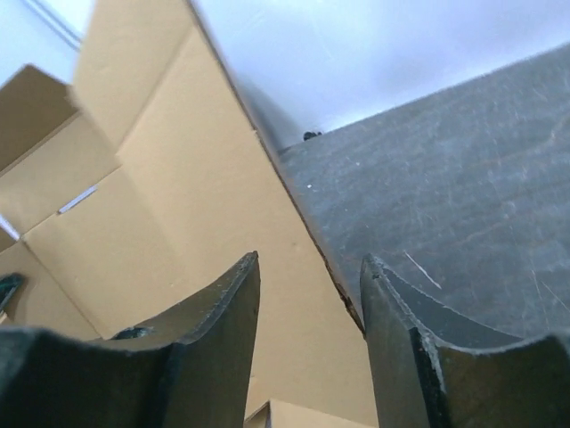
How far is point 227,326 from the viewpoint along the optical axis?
3.47 inches

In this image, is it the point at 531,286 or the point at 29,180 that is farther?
the point at 29,180

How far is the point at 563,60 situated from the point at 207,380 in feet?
1.675

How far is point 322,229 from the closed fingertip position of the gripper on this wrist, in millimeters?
375

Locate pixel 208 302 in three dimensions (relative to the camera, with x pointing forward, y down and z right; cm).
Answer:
(9.5, 2.2, -1.8)

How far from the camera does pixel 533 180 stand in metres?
0.331

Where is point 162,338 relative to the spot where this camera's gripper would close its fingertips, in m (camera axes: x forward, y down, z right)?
(-0.078, 0.005, -0.032)

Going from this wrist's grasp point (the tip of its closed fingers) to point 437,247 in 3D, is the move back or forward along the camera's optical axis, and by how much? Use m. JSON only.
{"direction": "forward", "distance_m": 0.210}

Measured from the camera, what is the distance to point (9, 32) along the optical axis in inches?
32.63

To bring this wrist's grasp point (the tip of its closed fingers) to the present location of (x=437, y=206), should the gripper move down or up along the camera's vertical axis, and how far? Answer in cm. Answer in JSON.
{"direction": "up", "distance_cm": 2.5}

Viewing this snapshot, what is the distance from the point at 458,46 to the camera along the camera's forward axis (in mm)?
519

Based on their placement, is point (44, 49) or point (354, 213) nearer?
point (354, 213)

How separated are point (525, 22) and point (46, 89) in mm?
532

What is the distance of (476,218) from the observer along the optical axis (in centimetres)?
35.0

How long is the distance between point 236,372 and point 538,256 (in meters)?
0.279

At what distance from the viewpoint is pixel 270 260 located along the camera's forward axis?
22.5 centimetres

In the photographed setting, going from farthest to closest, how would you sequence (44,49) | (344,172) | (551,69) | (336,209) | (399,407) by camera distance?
(44,49)
(344,172)
(336,209)
(551,69)
(399,407)

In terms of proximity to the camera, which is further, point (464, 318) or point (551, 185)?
point (551, 185)

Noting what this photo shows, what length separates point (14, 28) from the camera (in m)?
0.832

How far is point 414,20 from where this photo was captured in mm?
523

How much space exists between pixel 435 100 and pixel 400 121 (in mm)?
59

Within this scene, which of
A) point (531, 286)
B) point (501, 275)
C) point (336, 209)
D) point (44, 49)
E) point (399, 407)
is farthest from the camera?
point (44, 49)

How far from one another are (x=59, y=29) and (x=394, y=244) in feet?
2.883

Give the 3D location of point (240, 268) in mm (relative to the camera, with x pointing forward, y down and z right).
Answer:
(123, 17, -14)

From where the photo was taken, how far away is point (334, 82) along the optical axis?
0.679 metres

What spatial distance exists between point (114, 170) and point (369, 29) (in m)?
0.415

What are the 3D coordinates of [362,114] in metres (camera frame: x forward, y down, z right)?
(0.691, -0.180, 0.141)
